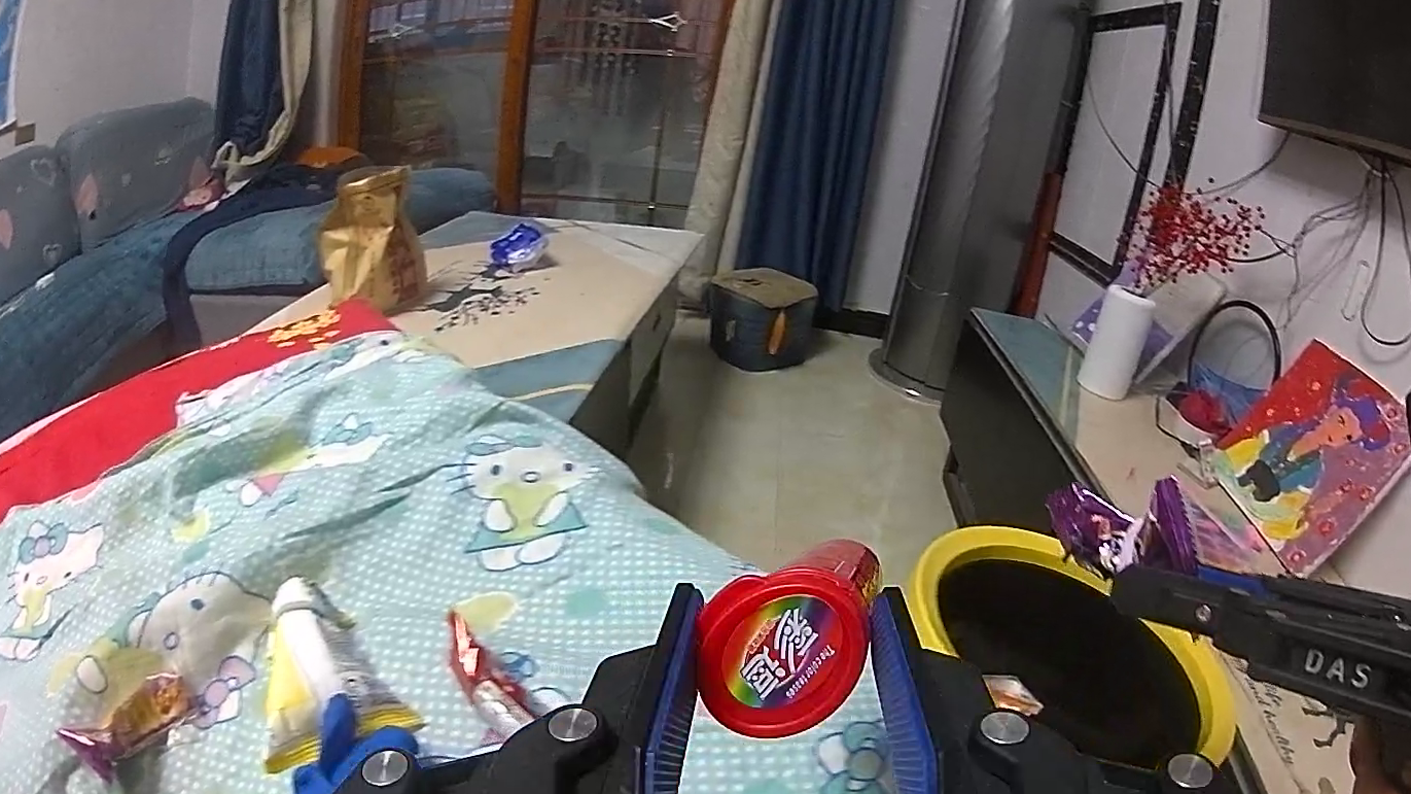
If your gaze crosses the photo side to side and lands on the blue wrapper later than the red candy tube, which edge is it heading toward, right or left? left
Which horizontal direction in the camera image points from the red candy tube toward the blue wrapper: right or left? left
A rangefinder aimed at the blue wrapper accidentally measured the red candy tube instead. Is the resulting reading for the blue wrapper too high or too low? too low
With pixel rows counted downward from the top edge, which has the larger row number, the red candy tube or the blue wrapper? the red candy tube
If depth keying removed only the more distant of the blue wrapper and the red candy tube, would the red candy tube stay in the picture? yes
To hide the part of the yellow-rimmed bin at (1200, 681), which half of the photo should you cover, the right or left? right
